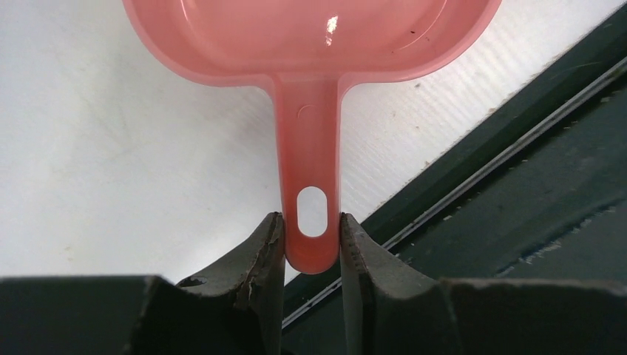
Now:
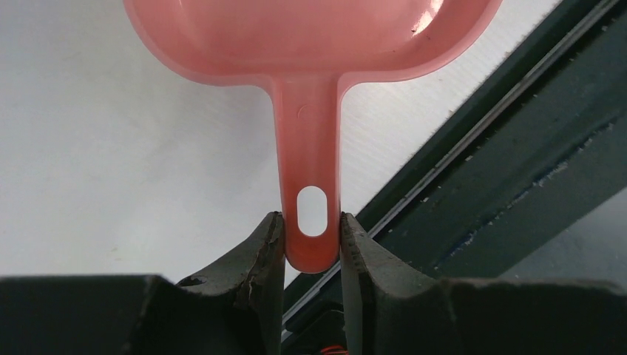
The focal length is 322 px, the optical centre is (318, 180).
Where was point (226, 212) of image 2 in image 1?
[183, 231]
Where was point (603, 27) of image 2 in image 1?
[604, 99]
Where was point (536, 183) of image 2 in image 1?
[523, 259]
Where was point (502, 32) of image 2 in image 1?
[489, 87]
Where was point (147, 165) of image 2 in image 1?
[109, 167]
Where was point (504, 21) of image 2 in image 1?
[492, 75]
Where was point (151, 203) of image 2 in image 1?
[109, 207]
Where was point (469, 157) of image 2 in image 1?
[448, 217]
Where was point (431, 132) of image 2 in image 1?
[406, 182]
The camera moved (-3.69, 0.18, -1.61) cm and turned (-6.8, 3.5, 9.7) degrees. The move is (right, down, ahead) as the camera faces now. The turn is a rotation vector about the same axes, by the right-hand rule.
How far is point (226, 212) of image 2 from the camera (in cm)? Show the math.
Match in image 1: (183, 231)
Lens distortion: small
Without the rotation = (183, 231) rotated by (6.8, -3.5, -9.7) degrees = (169, 217)
Disparity in x = 169 - 226 = -57 px
Pixels from centre = 169 - 318 = -149 px
Depth = (focal length * move right - pixels from centre * move ahead) / disparity = (322 * (-3.69) - (-149) * (-1.61)) / (-57) = (-1188.18 - 239.89) / (-57) = -1428.07 / (-57) = 25.1 cm
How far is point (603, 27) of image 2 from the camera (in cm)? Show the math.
Match in image 1: (604, 99)
Lens distortion: small
Without the rotation = (604, 99) rotated by (6.8, -3.5, -9.7) degrees = (562, 16)
Disparity in x = 562 - 603 = -41 px
Pixels from centre = 562 - 318 = 244 px
Depth = (focal length * move right - pixels from centre * move ahead) / disparity = (322 * (-3.69) - 244 * (-1.61)) / (-41) = (-1188.18 - (-392.84)) / (-41) = -795.34 / (-41) = 19.4 cm
